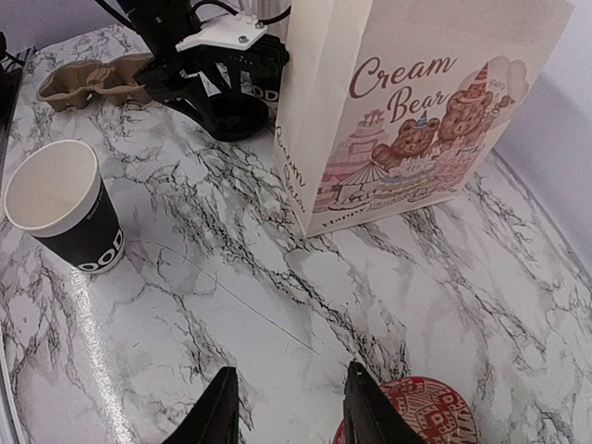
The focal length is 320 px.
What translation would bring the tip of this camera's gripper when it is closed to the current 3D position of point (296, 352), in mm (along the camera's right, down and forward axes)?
(5, 62, 164)

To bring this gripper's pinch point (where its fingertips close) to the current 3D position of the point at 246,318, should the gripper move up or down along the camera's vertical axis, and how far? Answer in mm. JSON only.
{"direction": "down", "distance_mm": 34}

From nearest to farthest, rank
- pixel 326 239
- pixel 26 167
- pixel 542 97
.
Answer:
pixel 26 167 < pixel 326 239 < pixel 542 97

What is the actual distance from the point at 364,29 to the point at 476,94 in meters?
0.129

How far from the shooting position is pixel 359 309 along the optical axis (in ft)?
0.933

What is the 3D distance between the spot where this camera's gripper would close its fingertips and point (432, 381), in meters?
0.162

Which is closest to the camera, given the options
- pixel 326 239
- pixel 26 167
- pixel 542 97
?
pixel 26 167

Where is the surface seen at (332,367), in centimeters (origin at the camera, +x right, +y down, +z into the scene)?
(3.8, 12.7, 25.3)

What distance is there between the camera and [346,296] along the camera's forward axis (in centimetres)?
29.0

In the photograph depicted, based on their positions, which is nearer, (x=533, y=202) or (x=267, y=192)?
(x=267, y=192)

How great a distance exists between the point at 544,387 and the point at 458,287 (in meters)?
0.170

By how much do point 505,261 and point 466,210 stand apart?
8.3 cm

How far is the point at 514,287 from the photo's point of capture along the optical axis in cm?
31.2

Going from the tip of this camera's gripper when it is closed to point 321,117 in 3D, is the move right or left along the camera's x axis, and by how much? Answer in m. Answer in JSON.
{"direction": "right", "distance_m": 0.022}

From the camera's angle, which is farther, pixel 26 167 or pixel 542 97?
pixel 542 97

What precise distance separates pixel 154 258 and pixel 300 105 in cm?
19.4

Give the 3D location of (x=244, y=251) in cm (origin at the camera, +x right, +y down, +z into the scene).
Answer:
(-4.2, 3.0, 30.4)

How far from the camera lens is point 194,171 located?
34.9cm

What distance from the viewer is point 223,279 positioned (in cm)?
28.6

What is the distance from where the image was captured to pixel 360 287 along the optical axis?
0.297 m

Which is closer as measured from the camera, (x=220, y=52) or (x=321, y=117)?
(x=321, y=117)

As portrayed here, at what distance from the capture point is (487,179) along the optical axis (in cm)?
40.3

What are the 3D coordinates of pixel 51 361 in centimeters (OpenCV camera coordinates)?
(-21.9, 13.0, 21.8)

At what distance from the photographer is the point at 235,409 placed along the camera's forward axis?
0.088 m

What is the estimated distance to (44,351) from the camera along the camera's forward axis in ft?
0.726

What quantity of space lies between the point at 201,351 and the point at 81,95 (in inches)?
15.32

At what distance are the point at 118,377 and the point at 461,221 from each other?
1.322ft
